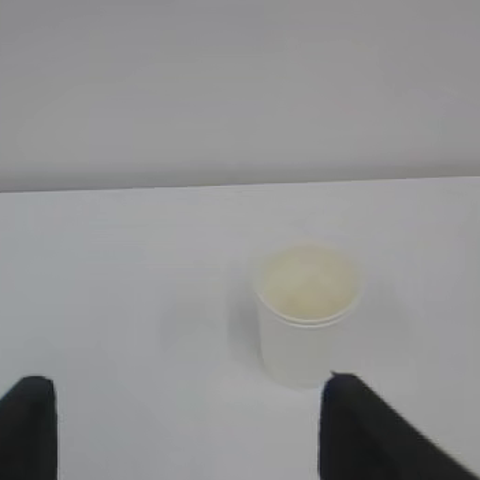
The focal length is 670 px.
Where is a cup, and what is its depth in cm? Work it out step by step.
Position in the image: (308, 285)
Edge pixels: (259, 321), (351, 311)
Size in pixels = √((351 − 259)² + (321 − 311)²) = 93 px
Physical size ≈ 6.0 cm
Depth = focal length × physical size ÷ size in pixels = 670 × 6.0 ÷ 93 = 43.2 cm
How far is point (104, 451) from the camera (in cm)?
44.3
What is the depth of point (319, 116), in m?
0.63
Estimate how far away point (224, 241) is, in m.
0.59
